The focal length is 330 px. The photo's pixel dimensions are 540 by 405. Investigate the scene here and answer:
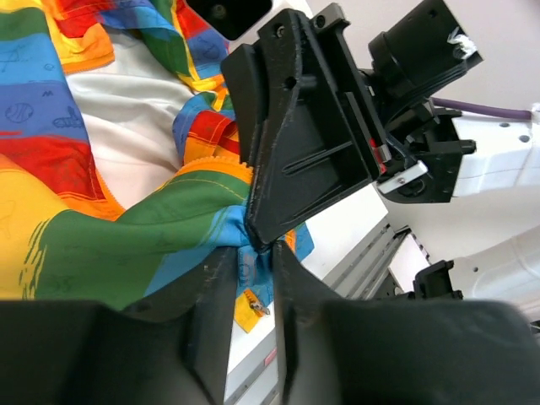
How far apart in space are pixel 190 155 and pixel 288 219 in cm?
23.2

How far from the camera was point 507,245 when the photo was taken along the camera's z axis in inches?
15.42

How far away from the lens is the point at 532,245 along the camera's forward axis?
0.37 metres

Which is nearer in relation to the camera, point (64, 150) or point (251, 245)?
point (251, 245)

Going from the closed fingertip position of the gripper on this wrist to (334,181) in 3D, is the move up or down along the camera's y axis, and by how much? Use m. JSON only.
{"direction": "up", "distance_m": 0.030}

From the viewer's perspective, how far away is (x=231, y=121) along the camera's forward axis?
0.36 meters

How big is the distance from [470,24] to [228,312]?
73.9cm

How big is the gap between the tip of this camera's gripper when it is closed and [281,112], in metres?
0.06

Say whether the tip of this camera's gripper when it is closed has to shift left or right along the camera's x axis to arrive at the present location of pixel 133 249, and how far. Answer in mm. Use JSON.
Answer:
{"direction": "left", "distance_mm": 45}

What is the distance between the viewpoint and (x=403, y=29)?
211 millimetres

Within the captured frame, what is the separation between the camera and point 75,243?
123 mm

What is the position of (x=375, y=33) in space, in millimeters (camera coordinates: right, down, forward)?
(236, -377, 704)

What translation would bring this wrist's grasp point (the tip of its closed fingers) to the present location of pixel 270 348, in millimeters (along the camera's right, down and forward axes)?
(10, 137, 210)

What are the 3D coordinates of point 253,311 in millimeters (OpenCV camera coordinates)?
(-14, 115, 367)

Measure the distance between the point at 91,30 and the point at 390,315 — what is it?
1.424ft

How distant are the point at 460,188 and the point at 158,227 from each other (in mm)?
248

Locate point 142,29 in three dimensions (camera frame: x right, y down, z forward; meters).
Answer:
(-0.156, -0.225, 0.410)

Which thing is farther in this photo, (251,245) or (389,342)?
(251,245)

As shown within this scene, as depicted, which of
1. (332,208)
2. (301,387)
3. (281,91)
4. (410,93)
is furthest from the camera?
(332,208)

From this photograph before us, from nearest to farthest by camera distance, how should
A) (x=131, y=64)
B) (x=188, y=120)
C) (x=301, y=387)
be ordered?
(x=301, y=387), (x=188, y=120), (x=131, y=64)

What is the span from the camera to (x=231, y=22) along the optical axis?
0.20m

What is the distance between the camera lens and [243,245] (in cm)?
12.8

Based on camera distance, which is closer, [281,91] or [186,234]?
[186,234]

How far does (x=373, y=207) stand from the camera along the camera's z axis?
28.06 inches

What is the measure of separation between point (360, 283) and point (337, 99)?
431 mm

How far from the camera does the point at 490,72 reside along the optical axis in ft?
2.01

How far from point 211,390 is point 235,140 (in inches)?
12.48
